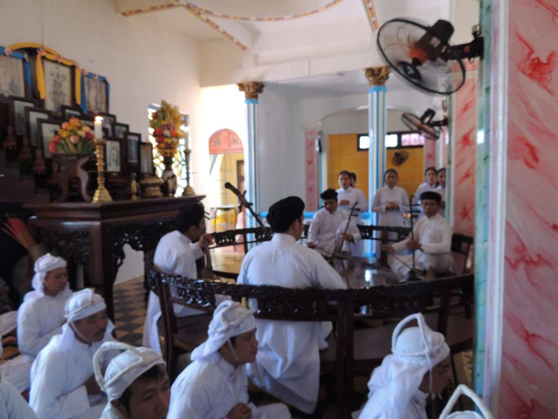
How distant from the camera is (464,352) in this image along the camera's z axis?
3.92 meters

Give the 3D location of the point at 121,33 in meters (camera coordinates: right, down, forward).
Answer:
(-2.88, -3.22, 7.23)

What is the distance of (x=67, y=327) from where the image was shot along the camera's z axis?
233 cm

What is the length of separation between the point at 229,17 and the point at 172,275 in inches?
244

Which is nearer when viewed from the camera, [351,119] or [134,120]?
[134,120]

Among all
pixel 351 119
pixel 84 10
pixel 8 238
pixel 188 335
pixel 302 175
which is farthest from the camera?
pixel 351 119

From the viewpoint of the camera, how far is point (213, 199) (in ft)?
38.0

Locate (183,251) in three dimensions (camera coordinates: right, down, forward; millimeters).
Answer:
(-842, 372, 3471)

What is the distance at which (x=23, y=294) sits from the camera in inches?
181

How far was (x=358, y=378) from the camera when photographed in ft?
11.3

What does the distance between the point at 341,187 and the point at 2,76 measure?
5882 mm

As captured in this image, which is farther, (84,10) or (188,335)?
(84,10)

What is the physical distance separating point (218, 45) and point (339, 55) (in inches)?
121

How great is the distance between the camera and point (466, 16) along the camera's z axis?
5125mm

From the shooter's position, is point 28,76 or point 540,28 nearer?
point 540,28

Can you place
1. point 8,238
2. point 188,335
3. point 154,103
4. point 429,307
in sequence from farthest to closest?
point 154,103
point 8,238
point 188,335
point 429,307

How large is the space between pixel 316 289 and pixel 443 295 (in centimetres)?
78

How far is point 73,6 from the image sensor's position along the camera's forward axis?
6.20 m

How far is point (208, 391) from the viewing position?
1943 millimetres

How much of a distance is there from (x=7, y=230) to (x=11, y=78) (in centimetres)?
206

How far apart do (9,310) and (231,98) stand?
7549 millimetres

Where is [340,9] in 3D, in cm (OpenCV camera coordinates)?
(124, -406, 800)

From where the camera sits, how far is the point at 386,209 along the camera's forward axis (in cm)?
745
